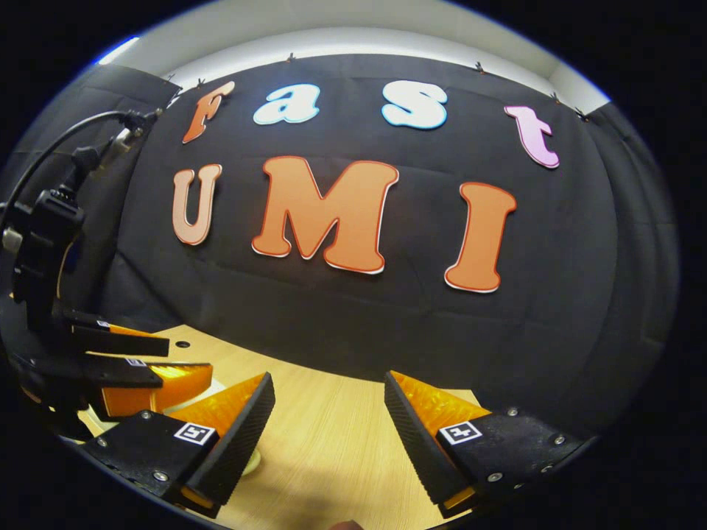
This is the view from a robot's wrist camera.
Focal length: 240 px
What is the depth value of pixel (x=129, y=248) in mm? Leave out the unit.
727
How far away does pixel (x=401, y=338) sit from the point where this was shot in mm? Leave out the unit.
582
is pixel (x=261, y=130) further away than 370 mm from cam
yes
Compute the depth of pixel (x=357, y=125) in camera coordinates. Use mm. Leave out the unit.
545
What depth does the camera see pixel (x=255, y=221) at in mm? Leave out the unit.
613
